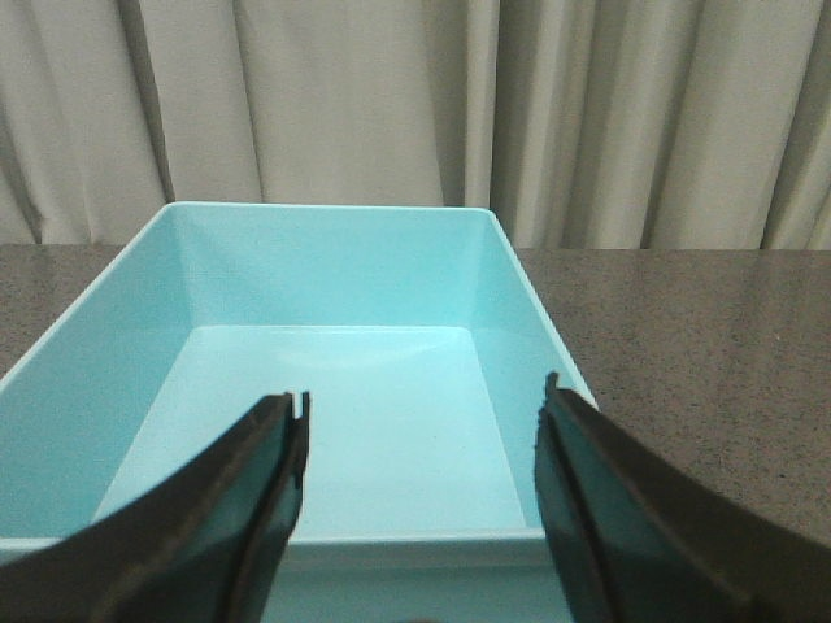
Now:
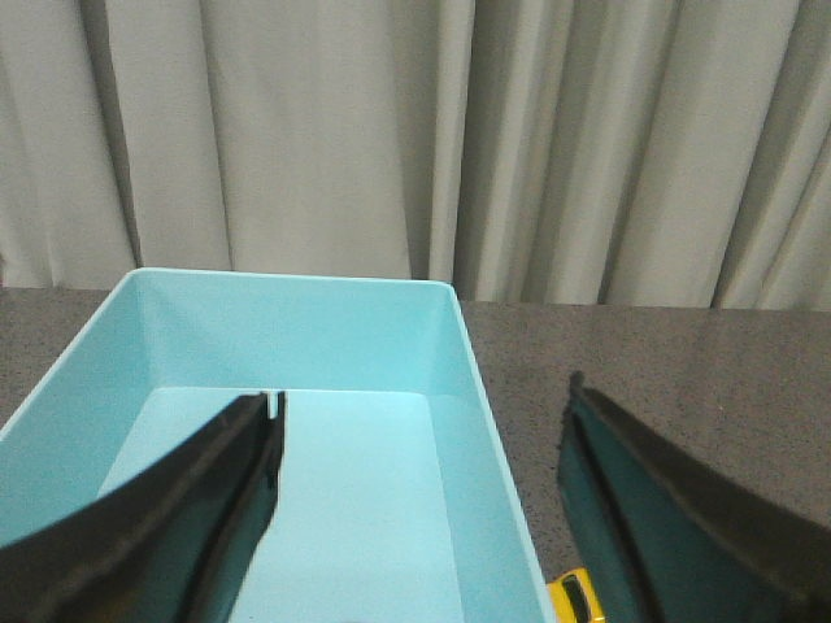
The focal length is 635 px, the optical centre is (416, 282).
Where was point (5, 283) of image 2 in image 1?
[45, 240]
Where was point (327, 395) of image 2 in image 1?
[368, 331]
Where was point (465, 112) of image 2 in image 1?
[498, 49]
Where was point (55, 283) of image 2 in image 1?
[94, 239]
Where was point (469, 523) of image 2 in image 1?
[523, 431]
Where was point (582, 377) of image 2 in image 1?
[629, 312]
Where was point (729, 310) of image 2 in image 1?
[780, 251]
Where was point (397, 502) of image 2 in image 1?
[446, 424]
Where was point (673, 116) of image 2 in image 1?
[715, 45]
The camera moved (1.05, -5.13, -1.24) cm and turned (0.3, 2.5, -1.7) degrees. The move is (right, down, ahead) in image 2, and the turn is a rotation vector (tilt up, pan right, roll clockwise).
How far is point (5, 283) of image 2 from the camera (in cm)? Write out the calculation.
Match in image 1: (45, 240)
Lens distortion: small
Without the rotation = (45, 240) rotated by (-0.3, -2.5, 1.7) degrees = (8, 231)
Parallax in y = 231 - 283 = -52 px
Pixels from centre = 231 - 282 = -51 px
Depth = (focal length × move down - pixels from centre × move ahead) / parallax = (635 × (-5.13) - (-51) × (-1.24)) / (-52) = (-3257.55 - 63.24) / (-52) = -3320.79 / (-52) = 63.9 cm
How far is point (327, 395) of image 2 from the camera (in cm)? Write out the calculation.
Match in image 1: (368, 331)
Lens distortion: small
Without the rotation = (368, 331) rotated by (-0.3, -2.5, 1.7) degrees = (339, 333)
Parallax in y = 333 - 395 = -62 px
Pixels from centre = 333 - 282 = 51 px
Depth = (focal length × move down - pixels from centre × move ahead) / parallax = (635 × (-5.13) - 51 × (-1.24)) / (-62) = (-3257.55 - (-63.24)) / (-62) = -3194.31 / (-62) = 51.5 cm
